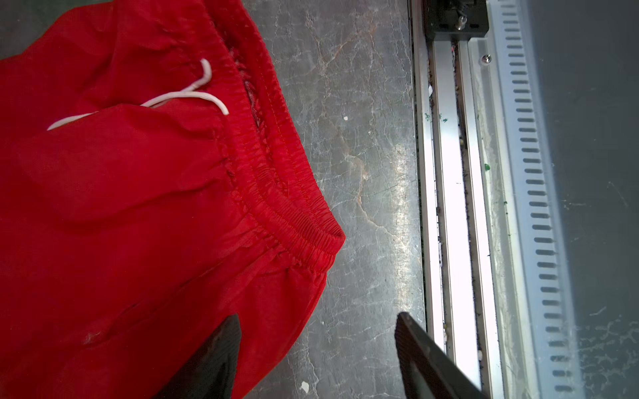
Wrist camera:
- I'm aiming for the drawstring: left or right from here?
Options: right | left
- left
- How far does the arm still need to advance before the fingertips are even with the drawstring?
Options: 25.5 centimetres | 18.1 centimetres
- 18.1 centimetres
